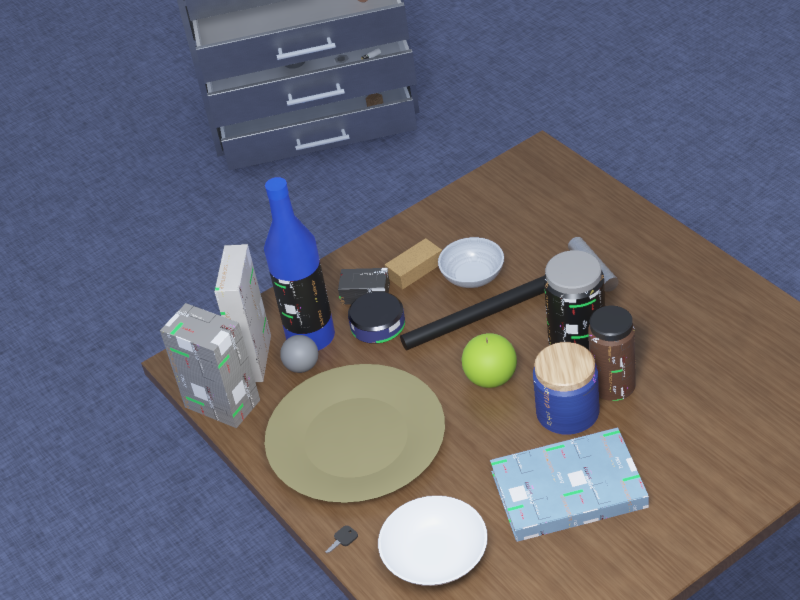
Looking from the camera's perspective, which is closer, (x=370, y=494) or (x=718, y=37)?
(x=370, y=494)

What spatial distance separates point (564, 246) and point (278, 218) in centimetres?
50.4

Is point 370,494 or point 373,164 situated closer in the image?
point 370,494

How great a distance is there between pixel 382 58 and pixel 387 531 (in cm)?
170.2

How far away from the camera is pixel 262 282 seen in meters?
3.46

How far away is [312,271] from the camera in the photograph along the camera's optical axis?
219.4cm

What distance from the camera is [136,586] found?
288.1cm

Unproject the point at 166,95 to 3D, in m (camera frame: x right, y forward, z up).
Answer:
(-0.625, 4.039, 0.547)

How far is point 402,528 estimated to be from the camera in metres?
2.01

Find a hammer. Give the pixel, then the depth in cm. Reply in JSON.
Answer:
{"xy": [495, 304], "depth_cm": 228.6}

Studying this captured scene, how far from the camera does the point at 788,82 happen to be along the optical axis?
3.75m

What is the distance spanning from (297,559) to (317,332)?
0.76 meters

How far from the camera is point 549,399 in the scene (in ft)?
6.78

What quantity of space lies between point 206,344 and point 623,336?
0.57 metres

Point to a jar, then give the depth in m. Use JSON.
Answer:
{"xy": [572, 296], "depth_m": 2.118}

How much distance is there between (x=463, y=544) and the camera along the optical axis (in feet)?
6.54

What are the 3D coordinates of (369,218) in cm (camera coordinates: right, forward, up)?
(-7.2, 357.4, 19.3)

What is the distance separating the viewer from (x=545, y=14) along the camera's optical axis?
4097 mm

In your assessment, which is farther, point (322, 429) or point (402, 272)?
point (402, 272)
